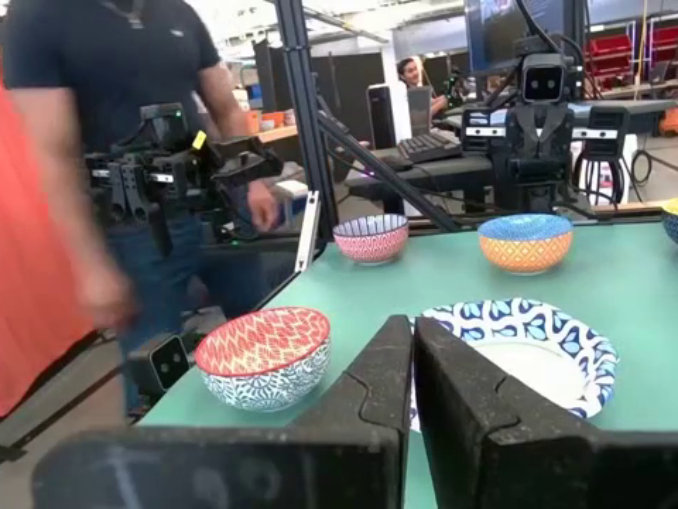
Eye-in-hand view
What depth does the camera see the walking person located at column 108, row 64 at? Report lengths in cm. The walking person located at column 108, row 64 sits about 77.7 cm away.
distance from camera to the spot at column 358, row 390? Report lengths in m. Approximately 0.068 m.
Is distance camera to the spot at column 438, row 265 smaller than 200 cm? Yes.
